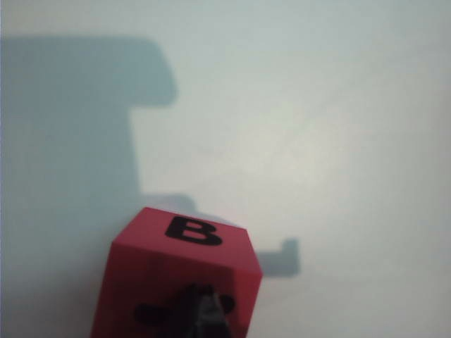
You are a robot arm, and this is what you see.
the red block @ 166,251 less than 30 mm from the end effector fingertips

yes

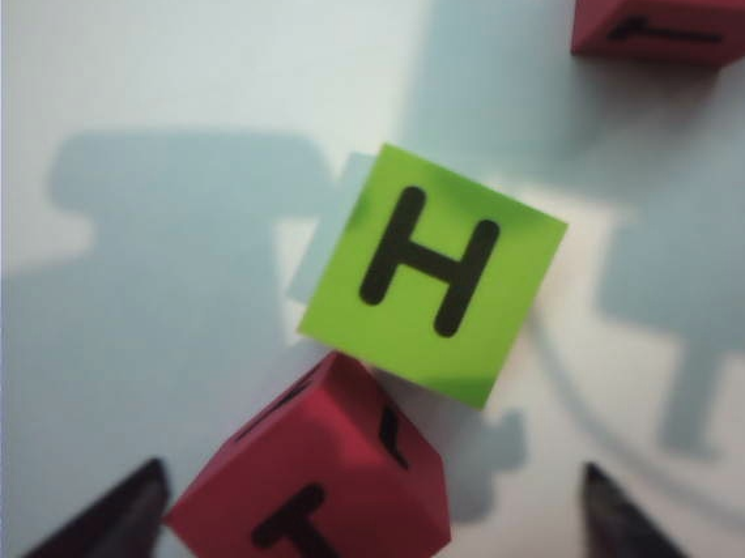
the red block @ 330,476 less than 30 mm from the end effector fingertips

no

